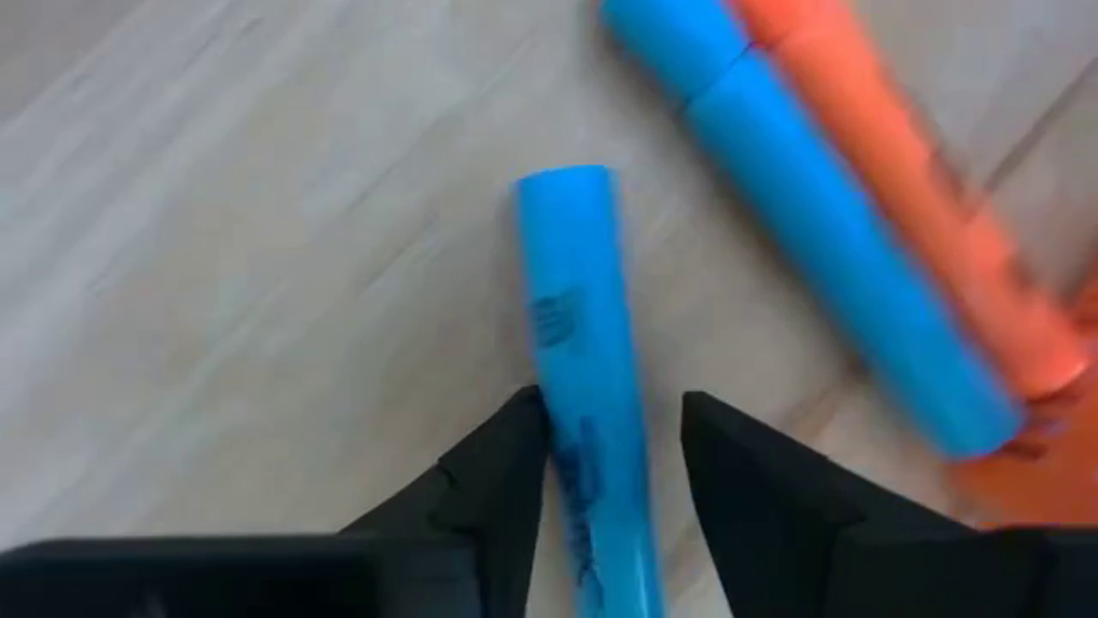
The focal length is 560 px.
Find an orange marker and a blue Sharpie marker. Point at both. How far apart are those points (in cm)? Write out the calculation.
Orange marker: at (807, 31), depth ≈ 8.6 cm
Blue Sharpie marker: at (567, 196), depth ≈ 8.3 cm
Offset in the image plane ≈ 4.6 cm
Depth offset = 8.6 - 8.3 = 0.3 cm
Straight-line distance = √(offset in the image plane² + depth offset²) = √(4.6² + 0.3²) = 4.6 cm
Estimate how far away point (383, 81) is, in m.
0.080
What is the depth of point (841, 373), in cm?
9.7
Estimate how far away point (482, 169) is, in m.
0.083
